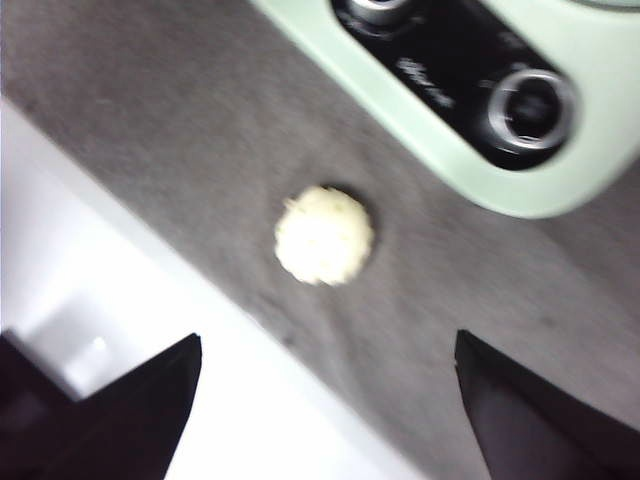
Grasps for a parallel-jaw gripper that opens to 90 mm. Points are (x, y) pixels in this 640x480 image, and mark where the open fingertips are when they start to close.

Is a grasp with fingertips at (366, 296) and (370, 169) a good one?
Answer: No

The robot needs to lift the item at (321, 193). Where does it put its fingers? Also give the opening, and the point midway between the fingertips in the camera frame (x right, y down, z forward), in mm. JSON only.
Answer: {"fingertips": [[284, 189], [369, 279]], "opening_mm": 75, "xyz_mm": [0, -3, 274]}

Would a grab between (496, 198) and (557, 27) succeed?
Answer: Yes

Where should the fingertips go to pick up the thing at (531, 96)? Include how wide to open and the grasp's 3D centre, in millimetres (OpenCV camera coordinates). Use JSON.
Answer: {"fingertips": [[501, 54], [547, 172]], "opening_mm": 57, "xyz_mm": [89, -56, 204]}

